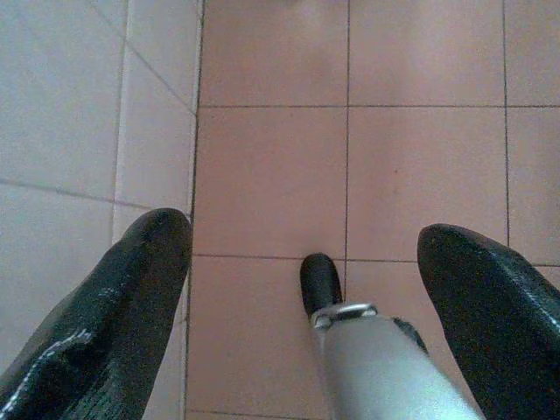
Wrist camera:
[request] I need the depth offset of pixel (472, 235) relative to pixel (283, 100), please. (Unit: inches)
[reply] Approx. -23.6in.
